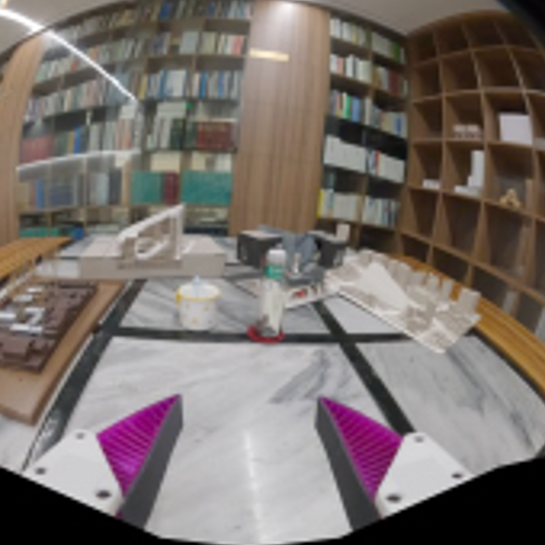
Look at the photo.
is the point at x=248, y=335 more distant from the lens than the point at x=91, y=427
Answer yes or no. Yes.
is the point at x=251, y=168 more distant from the lens than the point at x=312, y=245
Answer yes or no. Yes.
is the point at x=418, y=424 more distant from the lens than the point at x=238, y=354
Answer yes or no. No.
What depth does the camera see the point at x=434, y=408 at, in cm? Answer in a sentence. It's roughly 45.2 cm from the lens.
